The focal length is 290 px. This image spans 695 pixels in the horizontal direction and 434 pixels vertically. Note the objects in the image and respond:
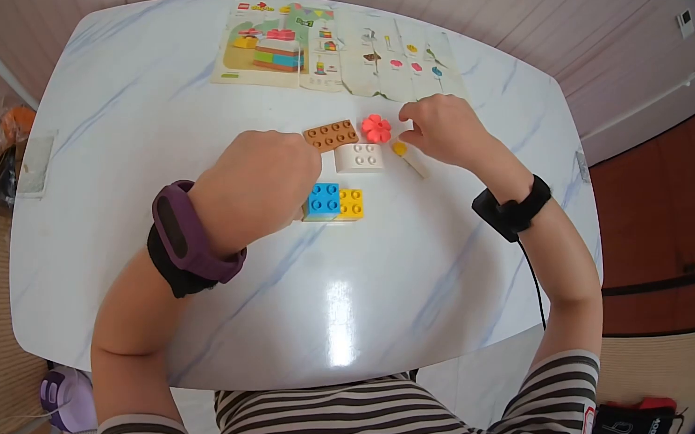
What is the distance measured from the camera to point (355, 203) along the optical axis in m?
0.31

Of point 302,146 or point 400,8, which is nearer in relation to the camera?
point 302,146

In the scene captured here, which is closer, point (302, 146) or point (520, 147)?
point (302, 146)

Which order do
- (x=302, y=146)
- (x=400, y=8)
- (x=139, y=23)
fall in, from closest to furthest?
(x=302, y=146)
(x=139, y=23)
(x=400, y=8)

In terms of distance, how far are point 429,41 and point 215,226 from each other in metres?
0.50

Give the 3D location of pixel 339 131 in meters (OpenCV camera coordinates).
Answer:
(-0.009, -0.106, 0.347)

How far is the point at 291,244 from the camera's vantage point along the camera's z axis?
1.038 ft

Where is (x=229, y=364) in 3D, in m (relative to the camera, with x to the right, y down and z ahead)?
(-0.126, 0.166, 0.269)

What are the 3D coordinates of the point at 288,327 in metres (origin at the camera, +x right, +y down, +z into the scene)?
(-0.062, 0.122, 0.296)

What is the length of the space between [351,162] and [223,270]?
0.22 metres

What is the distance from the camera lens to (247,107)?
330 millimetres

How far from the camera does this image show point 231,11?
347 mm

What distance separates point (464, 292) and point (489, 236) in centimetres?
9.4

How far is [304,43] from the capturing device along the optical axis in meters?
0.37

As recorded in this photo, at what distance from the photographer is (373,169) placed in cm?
34.3

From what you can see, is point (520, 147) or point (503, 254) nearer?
point (503, 254)

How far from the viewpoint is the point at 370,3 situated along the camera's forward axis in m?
0.45

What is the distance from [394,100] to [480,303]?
0.32 metres

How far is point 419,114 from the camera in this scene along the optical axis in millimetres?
280

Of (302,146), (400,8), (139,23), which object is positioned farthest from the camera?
(400,8)

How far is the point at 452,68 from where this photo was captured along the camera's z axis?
17.86 inches

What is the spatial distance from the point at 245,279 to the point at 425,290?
22.0 cm

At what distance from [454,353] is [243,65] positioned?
0.49 metres
